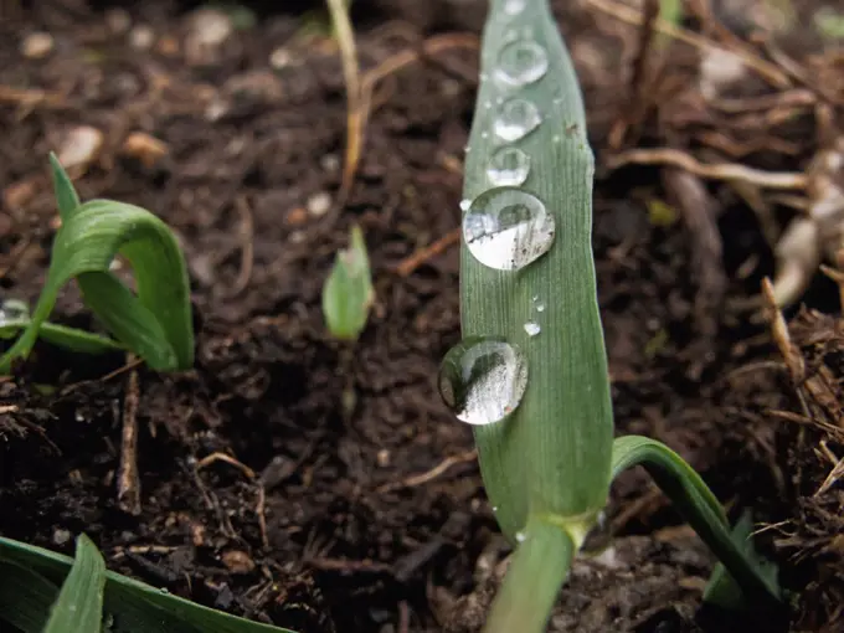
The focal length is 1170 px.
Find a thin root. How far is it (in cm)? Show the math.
Location: (709, 170)
Endpoints: (612, 158), (806, 183)
Size in the image = sqrt((806 - 612)**2 + (183 - 158)**2) = 196 px
Actual size ~ 1.4 cm
Distance = focal length * actual size / size in the image = 1170 * 1.4 / 196 = 8.4 cm
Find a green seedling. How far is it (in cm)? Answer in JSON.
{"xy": [349, 291], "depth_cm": 7.6}
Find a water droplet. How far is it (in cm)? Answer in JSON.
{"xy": [508, 228], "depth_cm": 6.1}
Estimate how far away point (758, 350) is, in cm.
8.1
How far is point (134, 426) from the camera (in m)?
0.07
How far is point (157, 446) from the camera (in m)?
0.07
